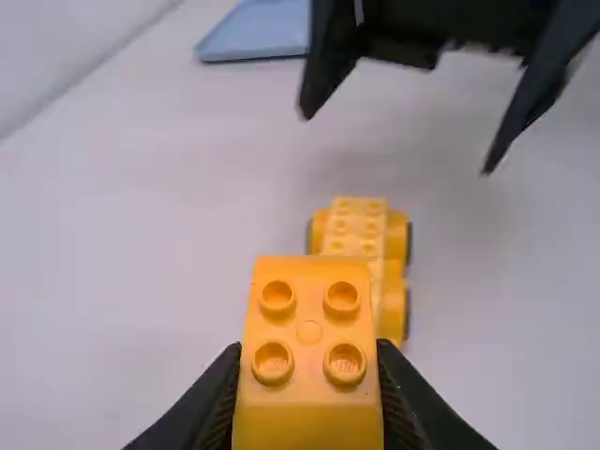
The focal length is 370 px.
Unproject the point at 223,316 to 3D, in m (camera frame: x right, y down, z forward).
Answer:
(-0.050, 0.052, 0.218)

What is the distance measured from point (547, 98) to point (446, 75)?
0.260 metres

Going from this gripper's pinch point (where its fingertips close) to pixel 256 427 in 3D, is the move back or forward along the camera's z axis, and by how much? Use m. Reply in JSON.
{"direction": "back", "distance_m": 0.018}

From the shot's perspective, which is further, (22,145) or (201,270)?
(22,145)

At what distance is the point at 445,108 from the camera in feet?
1.149

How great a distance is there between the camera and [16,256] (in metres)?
0.278

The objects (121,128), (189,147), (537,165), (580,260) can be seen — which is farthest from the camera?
(121,128)

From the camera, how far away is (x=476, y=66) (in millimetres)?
404

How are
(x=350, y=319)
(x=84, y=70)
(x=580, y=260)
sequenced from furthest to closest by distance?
(x=84, y=70)
(x=580, y=260)
(x=350, y=319)

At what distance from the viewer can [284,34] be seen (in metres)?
0.544

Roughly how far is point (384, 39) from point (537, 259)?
161mm

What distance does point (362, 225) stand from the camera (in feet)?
0.656

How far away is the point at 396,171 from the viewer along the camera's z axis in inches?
11.53

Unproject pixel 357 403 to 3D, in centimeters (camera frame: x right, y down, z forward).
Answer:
(1.1, 3.8, 8.0)

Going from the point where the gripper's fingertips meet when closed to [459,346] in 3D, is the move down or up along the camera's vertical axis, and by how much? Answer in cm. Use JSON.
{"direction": "down", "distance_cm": 2.6}

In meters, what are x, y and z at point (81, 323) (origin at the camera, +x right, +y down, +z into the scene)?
(-0.142, 0.059, 0.226)

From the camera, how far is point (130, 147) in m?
0.372

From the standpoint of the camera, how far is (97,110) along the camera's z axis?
1.467 feet

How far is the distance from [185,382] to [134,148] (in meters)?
0.266

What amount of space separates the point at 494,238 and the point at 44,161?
424mm

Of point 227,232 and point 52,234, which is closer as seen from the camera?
point 227,232

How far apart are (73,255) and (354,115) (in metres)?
0.272

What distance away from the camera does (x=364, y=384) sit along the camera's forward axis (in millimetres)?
83

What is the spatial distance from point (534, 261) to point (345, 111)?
0.227m

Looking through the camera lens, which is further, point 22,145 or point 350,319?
point 22,145

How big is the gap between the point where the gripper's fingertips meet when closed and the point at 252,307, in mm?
20

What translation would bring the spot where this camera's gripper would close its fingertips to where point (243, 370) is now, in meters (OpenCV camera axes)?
(-0.016, -0.001, -0.010)
